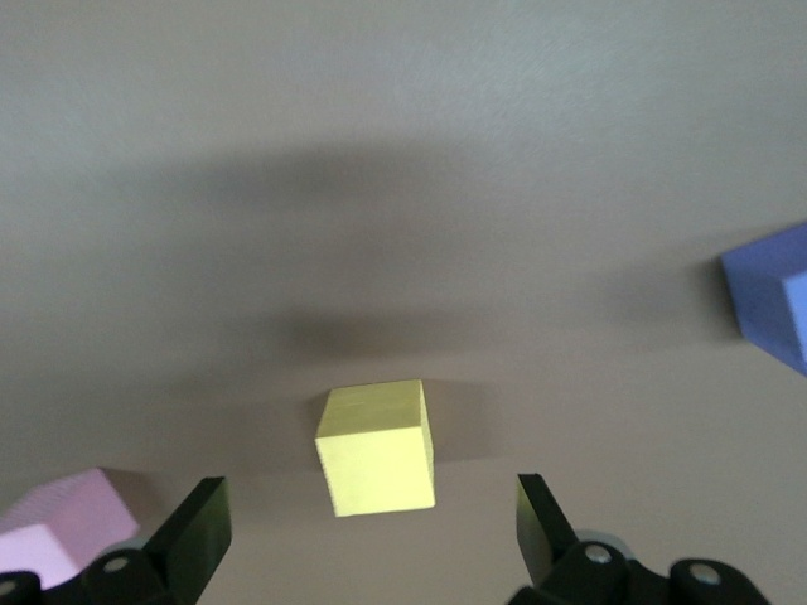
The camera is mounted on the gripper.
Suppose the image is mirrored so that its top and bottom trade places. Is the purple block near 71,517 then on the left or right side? Left
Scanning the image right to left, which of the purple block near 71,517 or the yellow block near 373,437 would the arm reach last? The purple block
